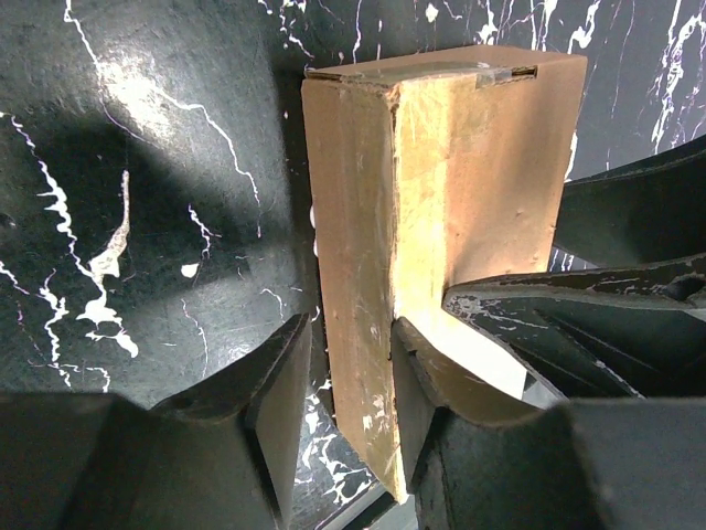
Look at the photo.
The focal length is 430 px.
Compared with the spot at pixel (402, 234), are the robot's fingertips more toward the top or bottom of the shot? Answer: bottom
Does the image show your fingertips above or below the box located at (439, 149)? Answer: below
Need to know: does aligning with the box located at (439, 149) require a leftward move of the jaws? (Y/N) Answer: N
